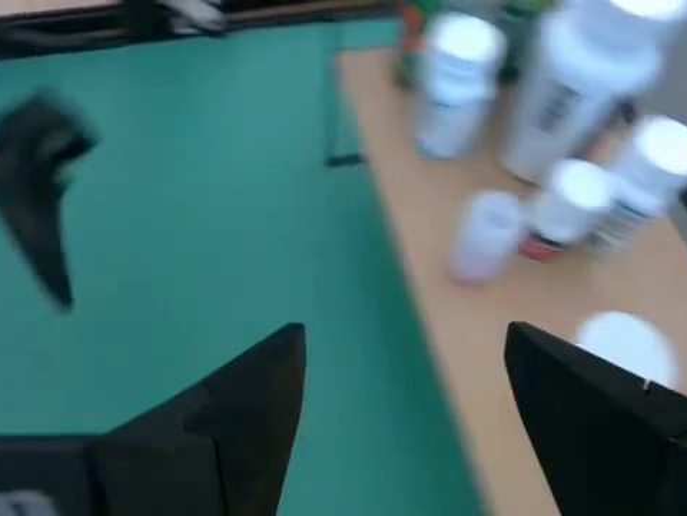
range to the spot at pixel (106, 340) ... 406 mm
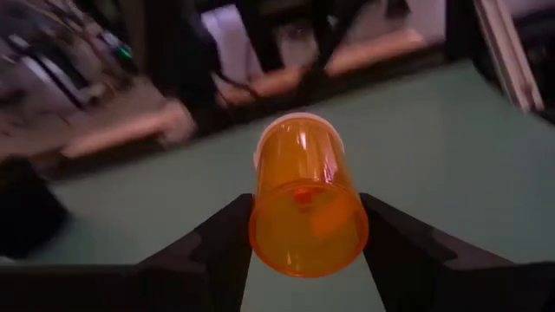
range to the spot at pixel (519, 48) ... 300 mm
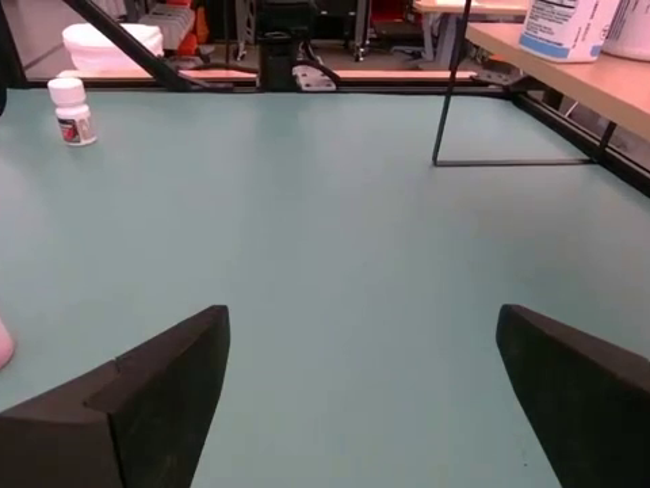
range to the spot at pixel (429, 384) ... 255 mm
